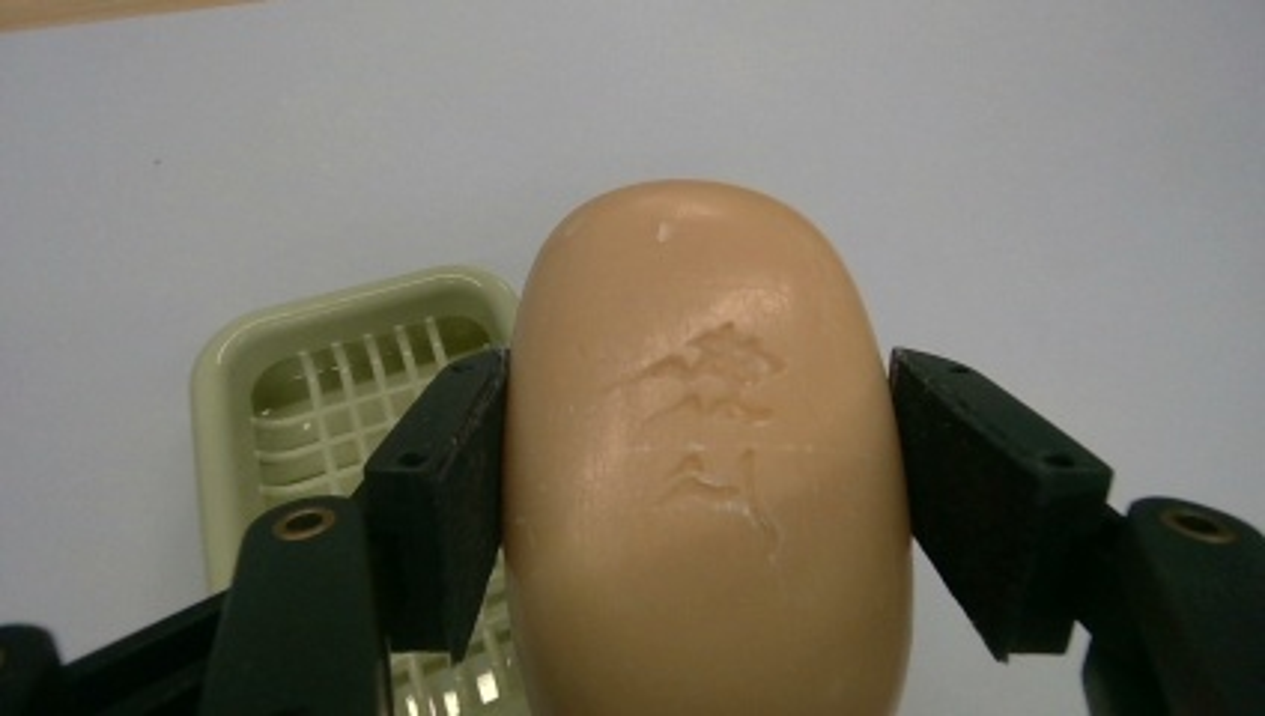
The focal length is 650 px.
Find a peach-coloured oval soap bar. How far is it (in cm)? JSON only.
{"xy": [708, 526], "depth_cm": 7.4}
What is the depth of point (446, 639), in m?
0.071
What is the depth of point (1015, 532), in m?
0.070
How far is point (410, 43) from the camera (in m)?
0.278
